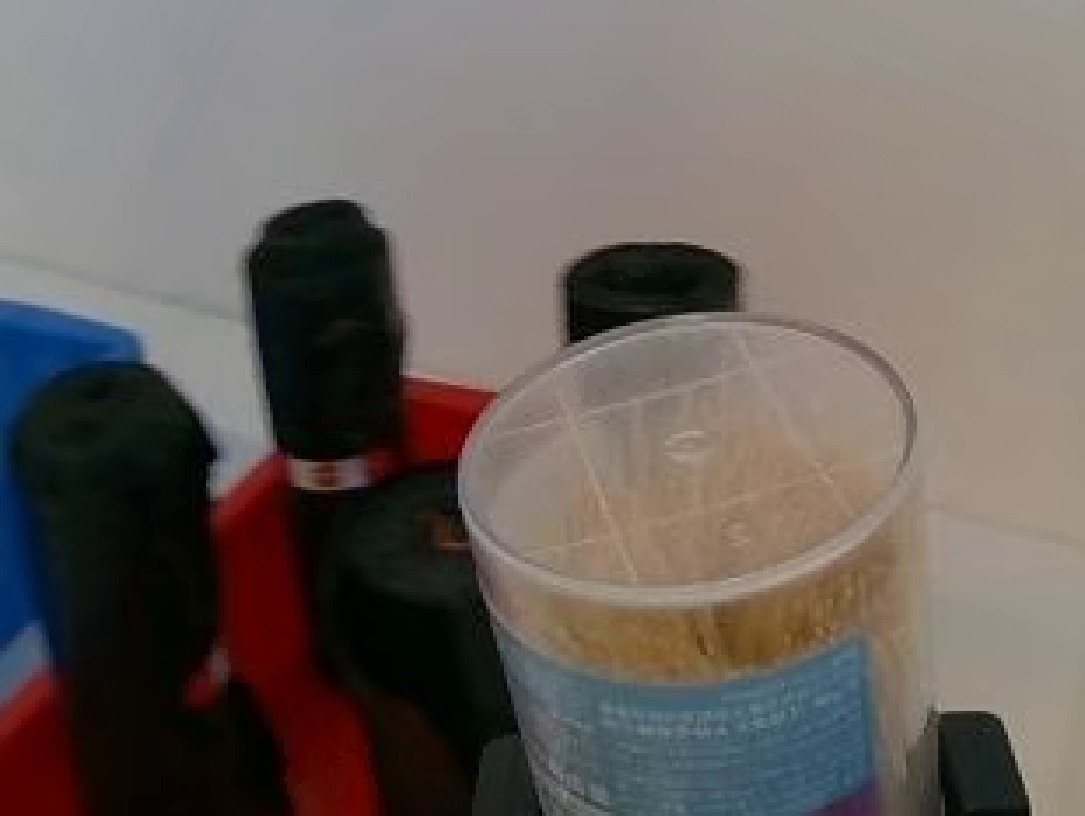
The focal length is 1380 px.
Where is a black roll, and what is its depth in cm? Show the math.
Position in the image: (110, 453)
Endpoints: (57, 675), (214, 641)
Apparent size = sqrt((214 - 57)**2 + (675 - 641)**2) = 161 px
Actual size ~ 3.4 cm
Distance = focal length * actual size / apparent size = 1380 * 3.4 / 161 = 29.1 cm
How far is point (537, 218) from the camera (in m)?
0.545
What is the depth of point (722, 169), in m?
0.506
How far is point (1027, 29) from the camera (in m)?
0.442
